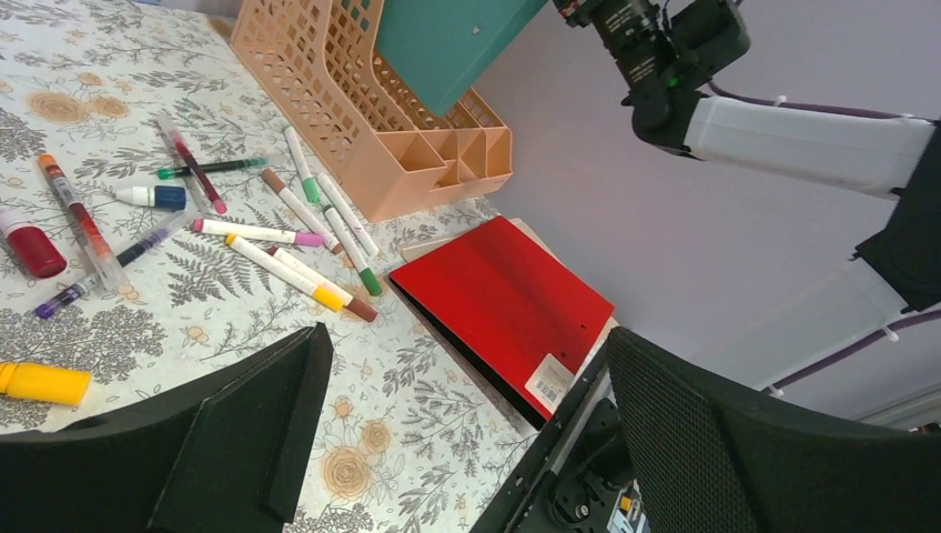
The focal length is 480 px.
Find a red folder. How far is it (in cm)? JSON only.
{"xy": [504, 300], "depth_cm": 60.8}
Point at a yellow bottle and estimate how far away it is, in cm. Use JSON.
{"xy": [30, 382], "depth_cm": 28.3}
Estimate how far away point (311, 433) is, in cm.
13.1
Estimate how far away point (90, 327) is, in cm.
33.4
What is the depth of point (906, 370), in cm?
64.9
